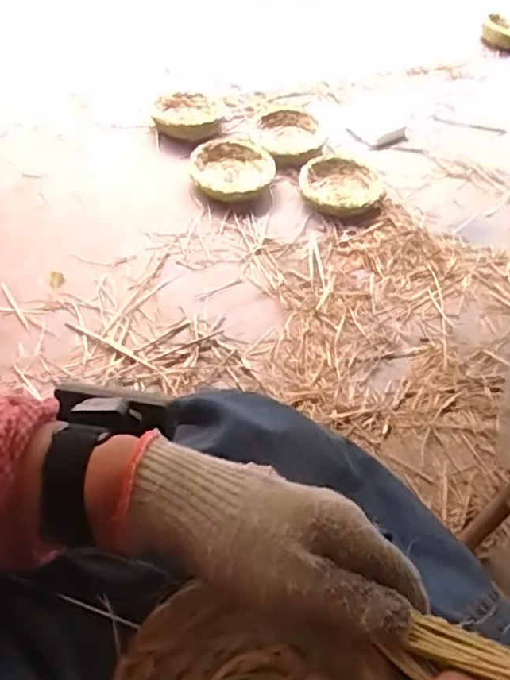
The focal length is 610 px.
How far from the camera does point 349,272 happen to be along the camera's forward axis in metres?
1.241

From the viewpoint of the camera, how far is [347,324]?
115.0 centimetres

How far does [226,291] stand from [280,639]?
91.3 centimetres

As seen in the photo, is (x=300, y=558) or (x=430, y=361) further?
(x=430, y=361)

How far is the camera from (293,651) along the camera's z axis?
30.2 cm

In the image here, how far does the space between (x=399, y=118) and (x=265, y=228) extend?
0.564m

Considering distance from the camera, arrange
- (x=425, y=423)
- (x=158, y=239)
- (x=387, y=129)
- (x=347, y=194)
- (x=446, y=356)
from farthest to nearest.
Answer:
(x=387, y=129) > (x=347, y=194) > (x=158, y=239) > (x=446, y=356) > (x=425, y=423)

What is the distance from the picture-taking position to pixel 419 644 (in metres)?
0.266

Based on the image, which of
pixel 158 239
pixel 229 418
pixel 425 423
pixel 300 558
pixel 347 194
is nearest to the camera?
pixel 300 558

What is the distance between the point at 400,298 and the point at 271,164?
18.38 inches

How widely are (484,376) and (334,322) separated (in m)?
0.285

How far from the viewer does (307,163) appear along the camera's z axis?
4.631ft

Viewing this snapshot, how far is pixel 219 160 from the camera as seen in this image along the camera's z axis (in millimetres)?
1407

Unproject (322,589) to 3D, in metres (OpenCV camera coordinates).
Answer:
(0.029, 0.109, 0.262)

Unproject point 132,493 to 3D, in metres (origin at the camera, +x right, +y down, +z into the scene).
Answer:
(-0.057, 0.071, 0.278)

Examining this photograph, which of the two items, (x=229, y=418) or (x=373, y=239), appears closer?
(x=229, y=418)

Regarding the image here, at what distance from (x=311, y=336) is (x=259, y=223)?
338 mm

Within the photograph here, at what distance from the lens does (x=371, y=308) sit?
118.1 centimetres

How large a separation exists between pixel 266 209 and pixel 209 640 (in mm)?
1139

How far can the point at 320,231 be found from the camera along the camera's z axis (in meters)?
1.317

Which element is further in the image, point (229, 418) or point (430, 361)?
point (430, 361)

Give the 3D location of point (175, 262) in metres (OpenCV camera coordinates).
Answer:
(-0.160, -0.156, 1.227)

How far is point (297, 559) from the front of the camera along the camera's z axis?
0.261 meters
